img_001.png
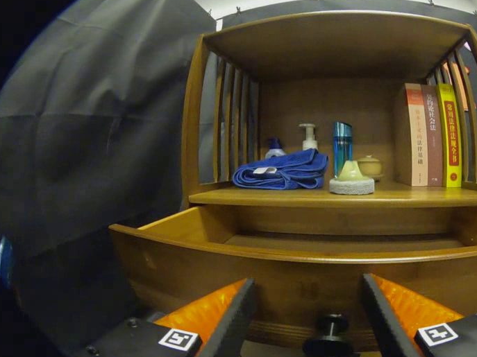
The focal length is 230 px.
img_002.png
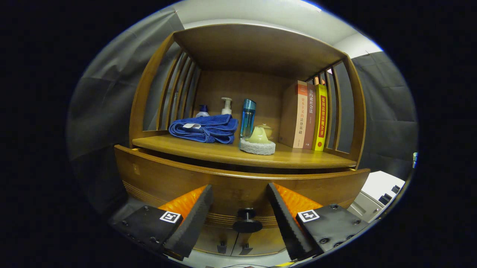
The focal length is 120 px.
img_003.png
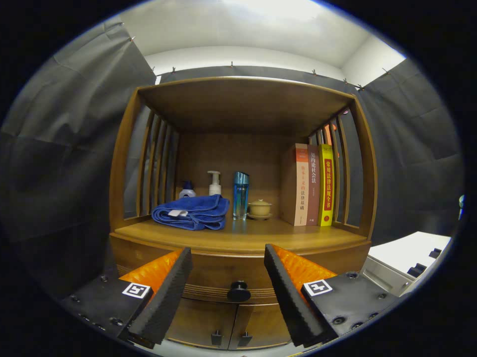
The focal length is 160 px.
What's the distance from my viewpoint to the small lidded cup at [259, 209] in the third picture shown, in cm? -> ~55.2 centimetres
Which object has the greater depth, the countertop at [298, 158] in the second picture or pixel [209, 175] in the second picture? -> The countertop at [298, 158] in the second picture
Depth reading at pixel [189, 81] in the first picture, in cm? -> ~42.9 centimetres
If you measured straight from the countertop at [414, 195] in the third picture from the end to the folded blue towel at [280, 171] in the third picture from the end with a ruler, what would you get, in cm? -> ~26.8 centimetres
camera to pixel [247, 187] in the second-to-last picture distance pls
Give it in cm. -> ~14.7 centimetres
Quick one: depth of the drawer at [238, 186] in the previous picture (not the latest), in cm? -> ~14.7 centimetres
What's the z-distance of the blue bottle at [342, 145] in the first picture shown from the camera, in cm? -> ~57.8 centimetres
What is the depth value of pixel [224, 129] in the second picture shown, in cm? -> ~32.8 centimetres
